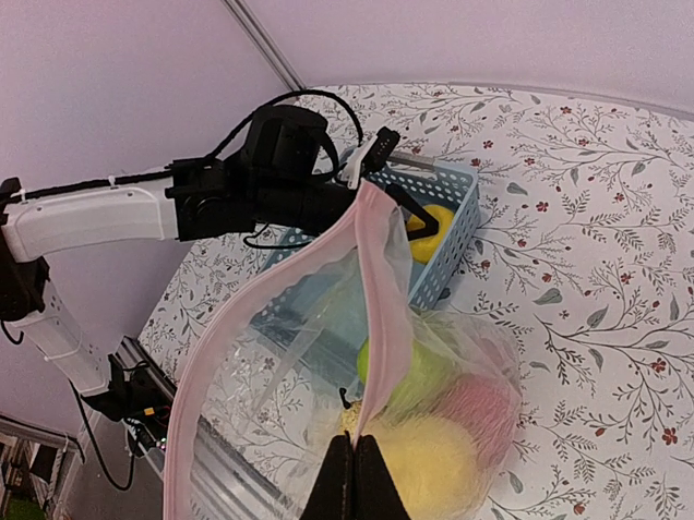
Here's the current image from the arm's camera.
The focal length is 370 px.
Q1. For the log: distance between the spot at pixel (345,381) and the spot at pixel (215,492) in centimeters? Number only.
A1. 25.9

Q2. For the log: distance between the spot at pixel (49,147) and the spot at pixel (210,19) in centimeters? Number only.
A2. 43.5

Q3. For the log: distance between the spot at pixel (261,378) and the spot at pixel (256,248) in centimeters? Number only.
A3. 23.6

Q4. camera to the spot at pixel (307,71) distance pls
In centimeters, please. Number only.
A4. 81.6

